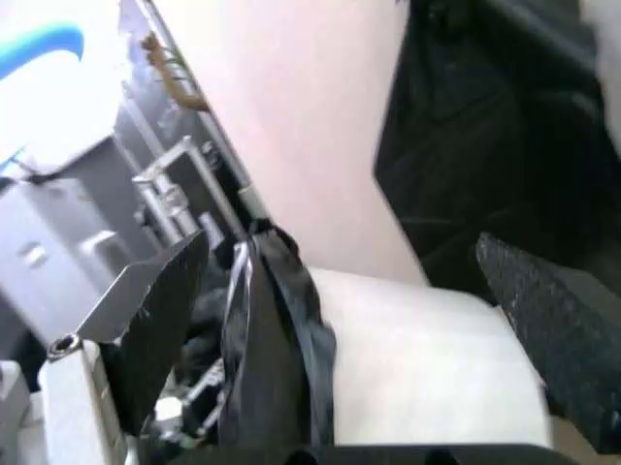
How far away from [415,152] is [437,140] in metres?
0.029

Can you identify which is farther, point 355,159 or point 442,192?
point 355,159

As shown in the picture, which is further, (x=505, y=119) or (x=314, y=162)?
(x=314, y=162)

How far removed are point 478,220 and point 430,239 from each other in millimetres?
68

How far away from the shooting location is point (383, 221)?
2.001 ft

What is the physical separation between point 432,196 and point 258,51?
0.389 m

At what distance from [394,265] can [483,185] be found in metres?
0.264

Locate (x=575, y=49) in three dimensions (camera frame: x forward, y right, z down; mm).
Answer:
(260, 229, -116)

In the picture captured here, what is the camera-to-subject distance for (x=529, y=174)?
379 millimetres

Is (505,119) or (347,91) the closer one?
(505,119)

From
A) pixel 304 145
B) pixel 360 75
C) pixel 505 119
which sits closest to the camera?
pixel 505 119

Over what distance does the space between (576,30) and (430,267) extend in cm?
28.6

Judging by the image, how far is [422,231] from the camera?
46.6cm

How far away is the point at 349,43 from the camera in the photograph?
0.473m

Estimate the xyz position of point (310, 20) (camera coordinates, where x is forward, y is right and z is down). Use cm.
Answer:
(49.8, 0.9, -25.5)

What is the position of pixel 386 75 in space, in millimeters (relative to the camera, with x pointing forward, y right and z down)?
(457, 119, -174)

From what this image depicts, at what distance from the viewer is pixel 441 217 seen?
0.450 meters

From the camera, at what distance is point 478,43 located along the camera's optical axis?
34.5 centimetres

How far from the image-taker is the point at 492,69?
0.349 meters

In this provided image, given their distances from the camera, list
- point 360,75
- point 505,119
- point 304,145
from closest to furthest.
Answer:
point 505,119
point 360,75
point 304,145

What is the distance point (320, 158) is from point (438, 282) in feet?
0.956

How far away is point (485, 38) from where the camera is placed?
0.337 m

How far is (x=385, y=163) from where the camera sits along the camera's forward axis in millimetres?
447
